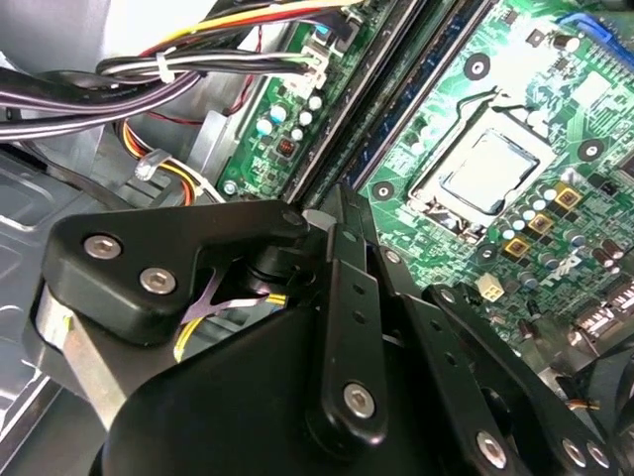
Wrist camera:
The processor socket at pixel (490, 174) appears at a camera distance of 20.1 cm.
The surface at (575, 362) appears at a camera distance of 23.1 cm.
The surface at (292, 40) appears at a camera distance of 18.1 cm.
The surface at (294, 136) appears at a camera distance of 19.2 cm.
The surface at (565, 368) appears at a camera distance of 23.4 cm.
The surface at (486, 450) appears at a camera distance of 6.6 cm.
